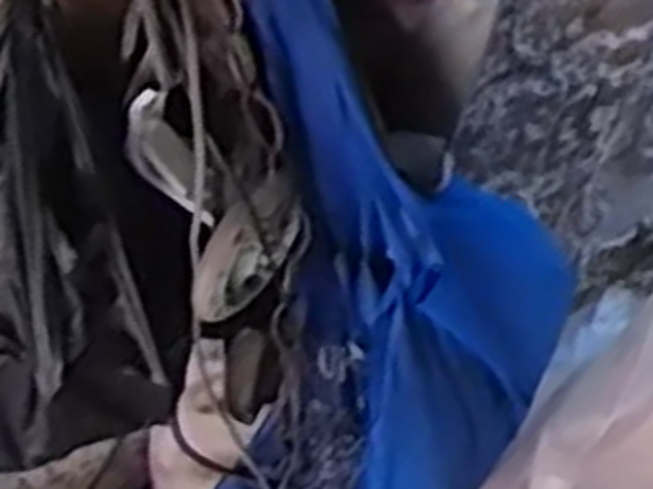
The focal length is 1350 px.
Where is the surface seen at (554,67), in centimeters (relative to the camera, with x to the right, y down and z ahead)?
(19.4, -15.1, 114.1)

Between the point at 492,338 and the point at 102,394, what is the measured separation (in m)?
0.291

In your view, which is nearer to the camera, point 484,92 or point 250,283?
point 250,283

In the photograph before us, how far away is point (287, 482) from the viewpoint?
0.981 meters

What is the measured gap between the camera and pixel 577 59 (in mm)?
1150

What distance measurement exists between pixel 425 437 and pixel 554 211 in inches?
16.89

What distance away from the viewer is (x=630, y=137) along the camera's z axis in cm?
130.3

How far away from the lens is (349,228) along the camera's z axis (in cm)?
87.9

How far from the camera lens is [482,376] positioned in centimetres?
97.7

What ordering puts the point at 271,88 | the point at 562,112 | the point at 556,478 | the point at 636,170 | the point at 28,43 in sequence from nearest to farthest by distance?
the point at 28,43 < the point at 271,88 < the point at 556,478 < the point at 562,112 < the point at 636,170

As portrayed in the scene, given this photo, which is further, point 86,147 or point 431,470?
point 431,470

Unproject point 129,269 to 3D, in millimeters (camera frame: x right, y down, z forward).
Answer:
(-118, 15, 816)

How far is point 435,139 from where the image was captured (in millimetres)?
900

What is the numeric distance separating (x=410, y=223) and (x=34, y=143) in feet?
0.849

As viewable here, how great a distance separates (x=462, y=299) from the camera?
918mm

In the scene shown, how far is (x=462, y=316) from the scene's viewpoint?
0.923 m

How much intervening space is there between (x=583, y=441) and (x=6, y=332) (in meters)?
0.436

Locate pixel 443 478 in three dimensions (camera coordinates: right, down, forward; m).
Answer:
(0.087, 0.174, 0.998)

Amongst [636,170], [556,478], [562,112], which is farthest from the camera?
[636,170]

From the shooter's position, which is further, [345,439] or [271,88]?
[345,439]

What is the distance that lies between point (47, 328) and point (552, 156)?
1.979 ft

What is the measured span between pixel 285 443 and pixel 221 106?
0.831ft

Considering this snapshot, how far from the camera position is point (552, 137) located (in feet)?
3.976
